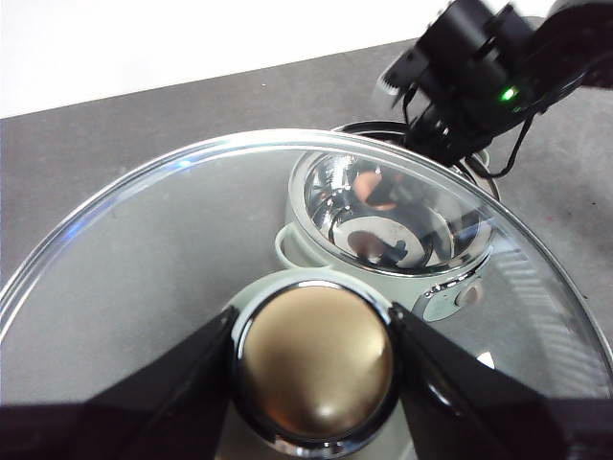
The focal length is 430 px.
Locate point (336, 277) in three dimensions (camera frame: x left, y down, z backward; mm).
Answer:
(-6, 12, -116)

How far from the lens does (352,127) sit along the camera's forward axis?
58.2 centimetres

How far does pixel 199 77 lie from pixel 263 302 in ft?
2.60

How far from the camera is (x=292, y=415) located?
0.10 m

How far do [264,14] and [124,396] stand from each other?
80.4 centimetres

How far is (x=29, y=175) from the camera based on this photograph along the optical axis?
648 mm

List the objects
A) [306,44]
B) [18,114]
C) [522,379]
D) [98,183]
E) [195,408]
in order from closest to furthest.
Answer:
[195,408] < [522,379] < [98,183] < [18,114] < [306,44]

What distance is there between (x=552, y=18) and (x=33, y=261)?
0.34 meters

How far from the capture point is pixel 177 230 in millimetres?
558

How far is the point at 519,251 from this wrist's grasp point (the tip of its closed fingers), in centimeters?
11.6

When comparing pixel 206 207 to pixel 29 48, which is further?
pixel 29 48

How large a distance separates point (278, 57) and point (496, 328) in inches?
25.01

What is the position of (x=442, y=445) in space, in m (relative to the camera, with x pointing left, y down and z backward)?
(-0.026, 0.043, -0.089)

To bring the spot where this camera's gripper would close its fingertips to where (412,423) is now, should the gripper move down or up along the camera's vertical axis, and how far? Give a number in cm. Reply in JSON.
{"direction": "down", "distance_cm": 2.0}

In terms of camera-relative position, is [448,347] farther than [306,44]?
No

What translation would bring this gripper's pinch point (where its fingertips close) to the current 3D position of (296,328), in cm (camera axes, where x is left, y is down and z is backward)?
(0.4, -0.3, 2.6)

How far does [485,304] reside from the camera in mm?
516

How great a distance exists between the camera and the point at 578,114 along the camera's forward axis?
31.88 inches

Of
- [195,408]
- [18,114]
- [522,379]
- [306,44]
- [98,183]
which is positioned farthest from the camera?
[306,44]

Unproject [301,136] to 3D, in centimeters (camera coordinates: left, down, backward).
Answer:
(0.6, -4.5, -20.6)

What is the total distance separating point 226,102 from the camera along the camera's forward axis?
78.5 centimetres

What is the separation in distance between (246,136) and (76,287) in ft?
1.39

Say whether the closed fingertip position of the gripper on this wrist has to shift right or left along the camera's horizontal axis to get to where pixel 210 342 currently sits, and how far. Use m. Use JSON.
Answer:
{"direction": "left", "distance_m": 0.024}

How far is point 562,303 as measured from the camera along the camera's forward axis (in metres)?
0.18

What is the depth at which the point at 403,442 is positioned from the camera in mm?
138

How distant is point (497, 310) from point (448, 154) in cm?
21.7

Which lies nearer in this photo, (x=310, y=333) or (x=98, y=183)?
(x=310, y=333)
